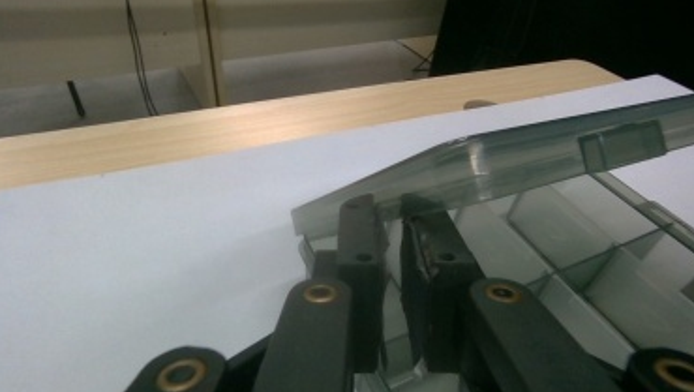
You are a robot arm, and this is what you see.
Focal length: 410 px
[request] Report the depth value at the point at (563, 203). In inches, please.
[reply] 8.9 inches.
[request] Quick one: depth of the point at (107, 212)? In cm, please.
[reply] 24.2 centimetres.
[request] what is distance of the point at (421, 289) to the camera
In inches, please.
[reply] 3.1 inches.
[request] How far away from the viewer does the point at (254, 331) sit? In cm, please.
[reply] 19.3 centimetres.
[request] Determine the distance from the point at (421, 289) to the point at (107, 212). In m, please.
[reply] 0.227 metres.
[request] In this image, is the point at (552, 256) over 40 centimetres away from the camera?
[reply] No.
